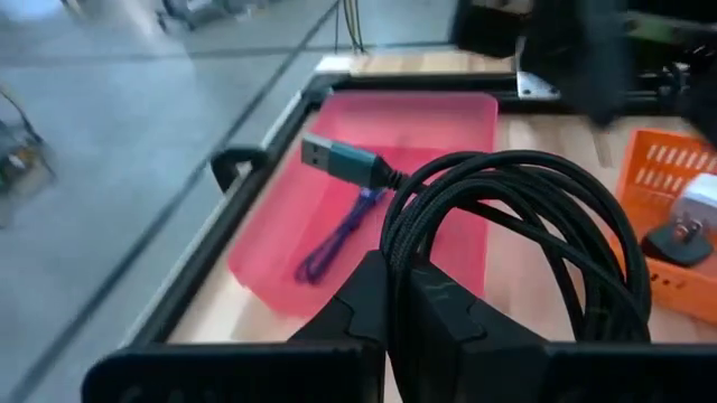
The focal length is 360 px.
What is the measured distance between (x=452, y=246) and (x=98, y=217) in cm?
202.0

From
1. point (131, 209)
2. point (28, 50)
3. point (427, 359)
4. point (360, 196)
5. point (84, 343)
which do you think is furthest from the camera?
point (28, 50)

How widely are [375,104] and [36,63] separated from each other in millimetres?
4475

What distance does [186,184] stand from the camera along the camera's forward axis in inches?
73.61

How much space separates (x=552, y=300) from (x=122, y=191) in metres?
2.156

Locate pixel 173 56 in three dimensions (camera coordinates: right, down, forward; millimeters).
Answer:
(-1620, -1276, 3088)

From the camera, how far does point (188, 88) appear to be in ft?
8.554

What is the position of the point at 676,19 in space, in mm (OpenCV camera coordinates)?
(147, -87, 168)

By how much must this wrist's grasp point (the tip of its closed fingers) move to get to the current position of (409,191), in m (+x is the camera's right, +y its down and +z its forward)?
(0.005, -0.023, 0.008)

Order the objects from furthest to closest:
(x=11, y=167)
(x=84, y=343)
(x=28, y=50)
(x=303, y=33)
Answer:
(x=28, y=50) > (x=303, y=33) > (x=11, y=167) > (x=84, y=343)

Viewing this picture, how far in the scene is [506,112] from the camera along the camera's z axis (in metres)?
0.449

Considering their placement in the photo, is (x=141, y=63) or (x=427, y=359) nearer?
(x=427, y=359)

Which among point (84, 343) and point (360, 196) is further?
point (84, 343)

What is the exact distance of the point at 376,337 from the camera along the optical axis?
59 mm

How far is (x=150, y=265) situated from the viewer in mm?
1519

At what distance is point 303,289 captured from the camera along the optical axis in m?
0.246

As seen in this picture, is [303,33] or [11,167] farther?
[303,33]

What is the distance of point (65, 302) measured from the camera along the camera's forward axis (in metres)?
1.449

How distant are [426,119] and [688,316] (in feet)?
0.928

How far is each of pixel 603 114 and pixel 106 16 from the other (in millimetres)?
5468

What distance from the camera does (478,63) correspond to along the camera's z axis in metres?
0.529

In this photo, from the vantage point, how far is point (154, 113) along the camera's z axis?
2431 mm

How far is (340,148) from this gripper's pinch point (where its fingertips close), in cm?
4.8

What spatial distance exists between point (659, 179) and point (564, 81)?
242mm

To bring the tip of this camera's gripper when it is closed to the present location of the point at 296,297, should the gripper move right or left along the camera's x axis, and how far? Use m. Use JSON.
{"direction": "left", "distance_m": 0.057}

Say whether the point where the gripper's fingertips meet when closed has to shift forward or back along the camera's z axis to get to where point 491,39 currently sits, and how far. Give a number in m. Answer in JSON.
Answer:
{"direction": "forward", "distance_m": 0.091}

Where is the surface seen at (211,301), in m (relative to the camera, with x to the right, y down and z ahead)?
(-0.137, 0.088, 0.328)
